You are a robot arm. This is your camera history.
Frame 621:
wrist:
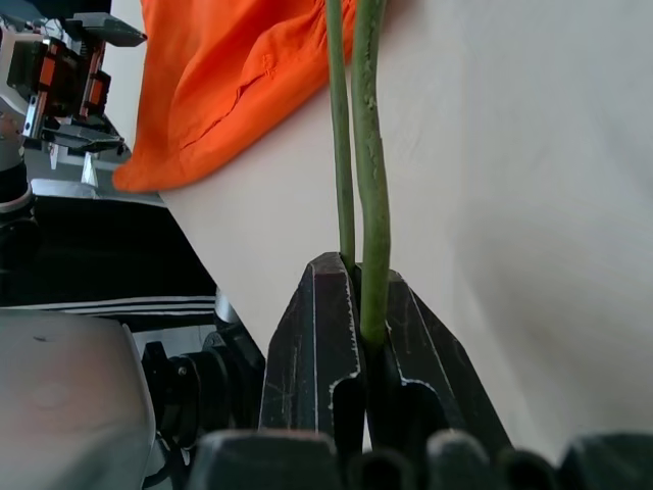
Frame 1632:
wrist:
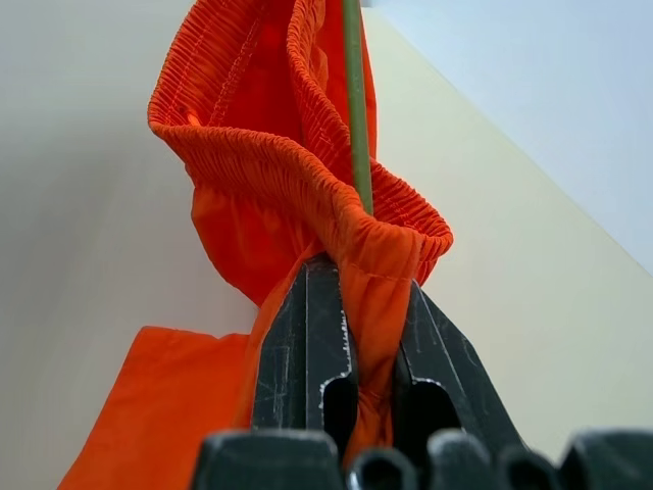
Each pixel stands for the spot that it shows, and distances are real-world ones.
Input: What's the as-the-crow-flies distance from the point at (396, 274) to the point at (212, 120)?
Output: ~0.143 m
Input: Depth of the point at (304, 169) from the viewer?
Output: ~0.084 m
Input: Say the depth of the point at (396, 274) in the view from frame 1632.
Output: ~0.066 m
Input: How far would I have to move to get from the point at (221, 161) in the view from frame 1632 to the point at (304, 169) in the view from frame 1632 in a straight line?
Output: ~0.045 m
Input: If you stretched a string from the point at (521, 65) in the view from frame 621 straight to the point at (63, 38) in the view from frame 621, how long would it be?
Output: ~0.330 m
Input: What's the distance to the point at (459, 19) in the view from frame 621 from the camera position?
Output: ~0.152 m
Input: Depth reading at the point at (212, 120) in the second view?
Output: ~0.180 m
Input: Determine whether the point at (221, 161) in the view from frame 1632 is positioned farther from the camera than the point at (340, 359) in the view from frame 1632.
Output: yes
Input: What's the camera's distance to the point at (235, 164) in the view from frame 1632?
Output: ~0.116 m
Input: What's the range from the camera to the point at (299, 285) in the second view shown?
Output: ~0.073 m
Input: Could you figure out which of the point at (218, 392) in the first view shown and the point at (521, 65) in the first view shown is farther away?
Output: the point at (218, 392) in the first view shown
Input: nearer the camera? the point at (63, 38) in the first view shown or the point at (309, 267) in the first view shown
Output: the point at (309, 267) in the first view shown
